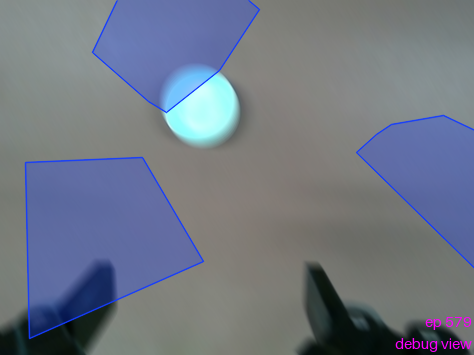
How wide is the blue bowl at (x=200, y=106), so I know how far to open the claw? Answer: 123 millimetres
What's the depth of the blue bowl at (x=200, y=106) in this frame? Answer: 560 millimetres
